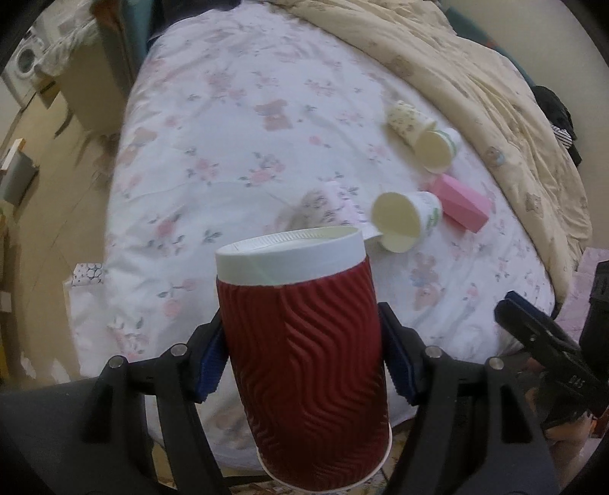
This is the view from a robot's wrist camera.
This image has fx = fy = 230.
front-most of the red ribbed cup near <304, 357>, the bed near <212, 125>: the red ribbed cup
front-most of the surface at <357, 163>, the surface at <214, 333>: the surface at <214, 333>
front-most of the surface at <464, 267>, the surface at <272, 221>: the surface at <272, 221>
